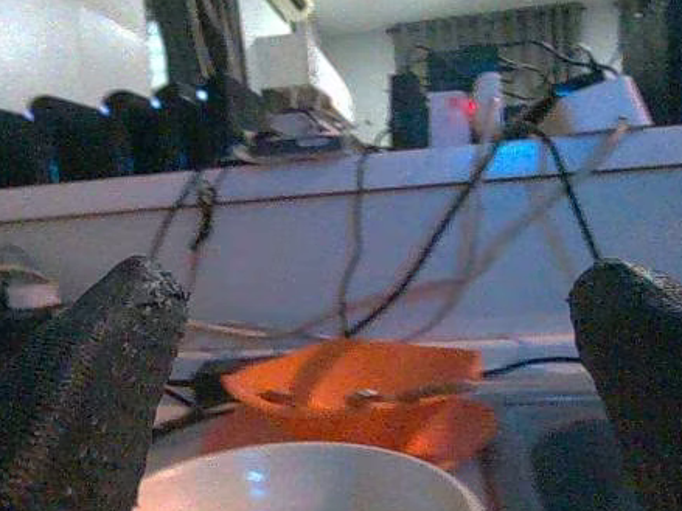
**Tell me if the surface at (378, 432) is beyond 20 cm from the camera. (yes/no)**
Yes.

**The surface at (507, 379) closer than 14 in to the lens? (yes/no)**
No.

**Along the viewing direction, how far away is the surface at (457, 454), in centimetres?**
Roughly 44.6 cm.

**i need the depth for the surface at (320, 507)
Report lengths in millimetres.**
Roughly 307 mm.

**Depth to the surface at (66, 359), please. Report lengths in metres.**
Roughly 0.069 m.

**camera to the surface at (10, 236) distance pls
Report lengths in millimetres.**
Roughly 702 mm.

